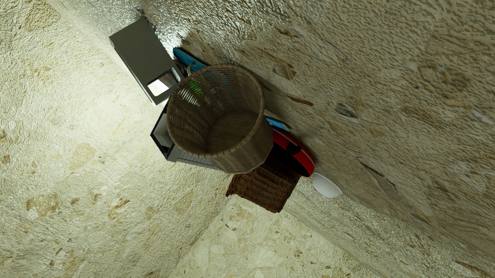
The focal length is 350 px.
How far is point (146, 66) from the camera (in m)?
1.013
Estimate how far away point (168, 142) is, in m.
1.015
